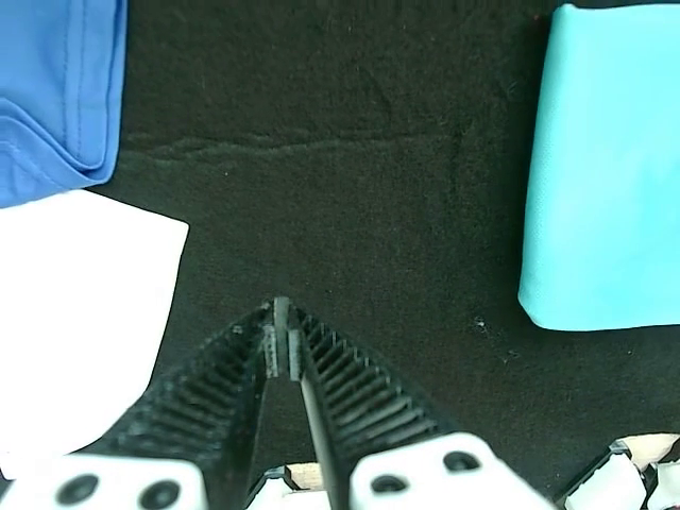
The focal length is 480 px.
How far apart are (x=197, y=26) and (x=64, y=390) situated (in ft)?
0.682

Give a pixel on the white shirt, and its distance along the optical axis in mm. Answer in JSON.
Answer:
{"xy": [73, 320], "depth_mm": 259}

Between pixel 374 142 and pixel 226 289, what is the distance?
0.114 meters

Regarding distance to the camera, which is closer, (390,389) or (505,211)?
(390,389)

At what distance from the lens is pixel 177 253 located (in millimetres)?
254

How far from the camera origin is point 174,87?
0.737ft

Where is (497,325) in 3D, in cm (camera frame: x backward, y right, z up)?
(-29.3, 10.2, -4.7)

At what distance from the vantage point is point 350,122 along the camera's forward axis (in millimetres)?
237

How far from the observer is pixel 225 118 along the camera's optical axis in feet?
0.759

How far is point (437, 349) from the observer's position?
29.9 centimetres

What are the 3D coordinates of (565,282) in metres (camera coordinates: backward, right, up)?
(-0.254, 0.124, -0.018)

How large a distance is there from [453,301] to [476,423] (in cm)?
9.9

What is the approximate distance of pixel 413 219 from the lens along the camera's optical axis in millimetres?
262

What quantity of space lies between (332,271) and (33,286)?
0.509ft

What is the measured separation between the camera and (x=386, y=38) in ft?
0.732

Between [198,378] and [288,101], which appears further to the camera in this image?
[288,101]

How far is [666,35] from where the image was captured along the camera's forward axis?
8.49 inches
